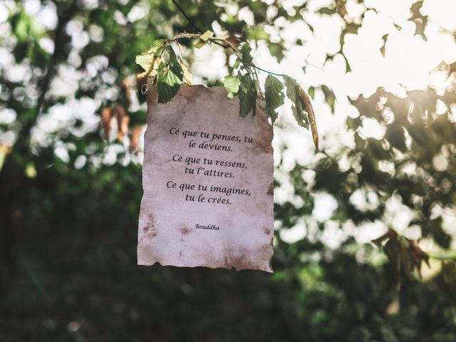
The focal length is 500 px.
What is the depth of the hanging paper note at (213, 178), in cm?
103.9
